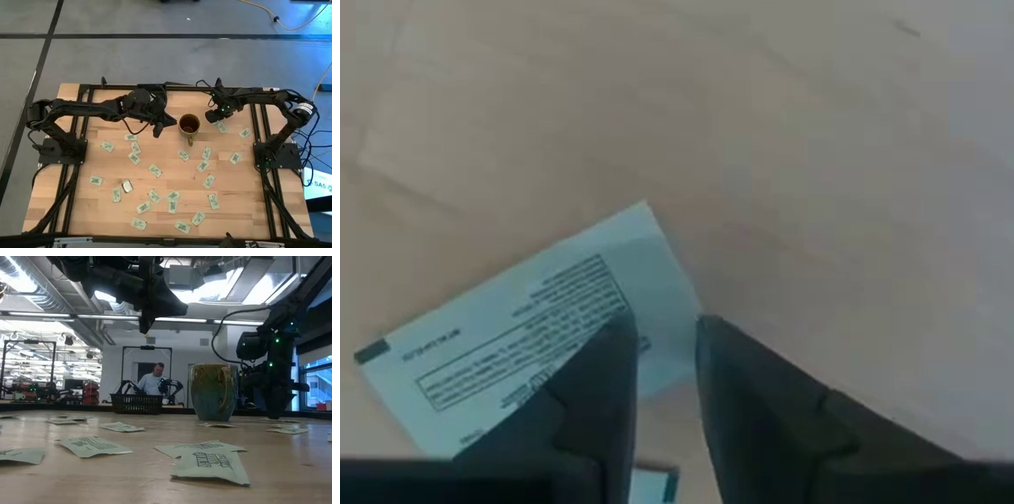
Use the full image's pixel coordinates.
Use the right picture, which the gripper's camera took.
Prompt: How far do you have to raise or lower the gripper, in its own frame, to point straight at the sachet @ (x=528, y=348)? Measure in m.
Response: 0.005 up

Prompt: What's the lateral misalignment of the sachet @ (x=528, y=348) relative to the jaws? Measure in m.
Response: 0.024 left

